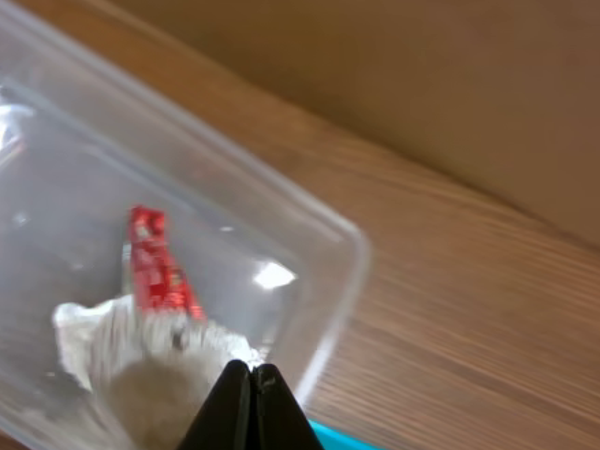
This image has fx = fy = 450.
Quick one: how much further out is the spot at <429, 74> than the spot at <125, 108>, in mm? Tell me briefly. Roughly 71 mm.
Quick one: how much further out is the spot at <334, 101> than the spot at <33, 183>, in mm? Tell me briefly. Roughly 79 mm.
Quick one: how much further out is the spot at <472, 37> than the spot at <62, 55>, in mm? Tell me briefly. Roughly 45 mm.
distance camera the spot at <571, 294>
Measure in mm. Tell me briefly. Somewhere near 436 mm.
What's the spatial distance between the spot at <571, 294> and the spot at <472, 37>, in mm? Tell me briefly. roughly 269 mm
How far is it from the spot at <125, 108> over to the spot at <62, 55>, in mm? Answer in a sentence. My estimate is 48 mm.
